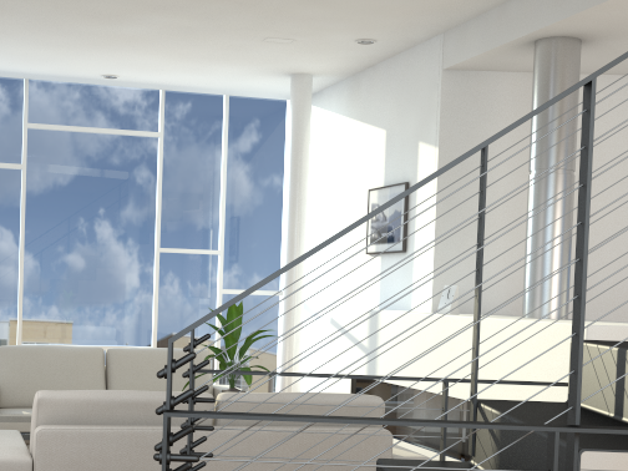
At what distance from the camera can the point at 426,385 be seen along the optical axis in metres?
5.58

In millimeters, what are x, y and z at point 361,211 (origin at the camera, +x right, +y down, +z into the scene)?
(309, -155, 7344)

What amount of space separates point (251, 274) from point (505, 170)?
2732mm

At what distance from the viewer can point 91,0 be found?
19.0ft

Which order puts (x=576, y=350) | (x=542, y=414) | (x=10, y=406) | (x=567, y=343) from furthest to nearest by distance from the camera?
(x=10, y=406), (x=567, y=343), (x=542, y=414), (x=576, y=350)

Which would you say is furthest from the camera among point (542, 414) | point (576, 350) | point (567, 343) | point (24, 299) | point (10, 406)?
point (24, 299)

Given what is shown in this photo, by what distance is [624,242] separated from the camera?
251 inches

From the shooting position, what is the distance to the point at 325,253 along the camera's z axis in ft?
26.0

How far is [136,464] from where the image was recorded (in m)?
3.66

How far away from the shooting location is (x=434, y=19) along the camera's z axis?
607cm

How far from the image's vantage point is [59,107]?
806 centimetres

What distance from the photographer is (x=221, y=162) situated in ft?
27.8

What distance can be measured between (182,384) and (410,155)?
1912 millimetres

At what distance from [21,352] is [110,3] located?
2015 mm

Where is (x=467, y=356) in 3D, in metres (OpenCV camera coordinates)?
(0.71, 0.57, 5.20)

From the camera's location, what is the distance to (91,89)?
8.15 metres

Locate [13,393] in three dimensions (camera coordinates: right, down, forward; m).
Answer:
(-1.70, 0.89, 6.08)

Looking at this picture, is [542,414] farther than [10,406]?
No

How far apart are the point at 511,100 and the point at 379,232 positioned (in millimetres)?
1180

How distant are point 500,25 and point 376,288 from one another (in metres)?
1.95

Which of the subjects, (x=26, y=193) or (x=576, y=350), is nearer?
(x=576, y=350)

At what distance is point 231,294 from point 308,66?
1987 millimetres
